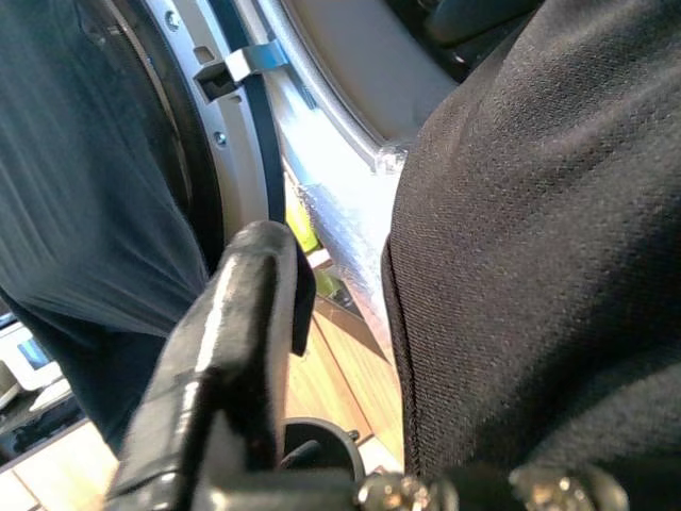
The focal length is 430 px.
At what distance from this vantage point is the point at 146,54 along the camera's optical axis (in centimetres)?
25.8

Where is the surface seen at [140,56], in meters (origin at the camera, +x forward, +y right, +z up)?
(0.258, -0.121, 0.116)

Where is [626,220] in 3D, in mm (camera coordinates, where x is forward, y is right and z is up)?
(62, 42, 4)

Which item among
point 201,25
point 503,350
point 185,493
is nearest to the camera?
point 185,493

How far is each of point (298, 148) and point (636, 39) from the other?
22.2 centimetres

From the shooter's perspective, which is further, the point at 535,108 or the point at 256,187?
the point at 256,187

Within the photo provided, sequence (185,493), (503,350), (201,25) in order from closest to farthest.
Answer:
(185,493) < (503,350) < (201,25)

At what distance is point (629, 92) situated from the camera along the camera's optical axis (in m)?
0.075

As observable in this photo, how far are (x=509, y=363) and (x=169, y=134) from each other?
269mm

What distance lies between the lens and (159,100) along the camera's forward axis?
10.65 inches

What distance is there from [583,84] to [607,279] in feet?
0.142

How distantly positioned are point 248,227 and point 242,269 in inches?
0.71

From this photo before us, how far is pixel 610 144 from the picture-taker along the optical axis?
72 mm

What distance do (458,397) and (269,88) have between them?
0.774 ft

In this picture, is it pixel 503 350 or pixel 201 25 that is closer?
pixel 503 350

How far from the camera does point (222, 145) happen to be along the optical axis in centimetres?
27.7

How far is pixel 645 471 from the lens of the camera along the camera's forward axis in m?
0.053

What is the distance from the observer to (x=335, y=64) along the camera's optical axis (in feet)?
0.804

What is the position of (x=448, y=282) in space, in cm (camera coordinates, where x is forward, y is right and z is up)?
(9.3, 2.4, -0.7)

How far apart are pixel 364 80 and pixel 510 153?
179mm

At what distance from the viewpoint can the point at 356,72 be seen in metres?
0.249

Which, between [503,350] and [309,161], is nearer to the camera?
[503,350]

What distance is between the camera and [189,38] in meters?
0.242
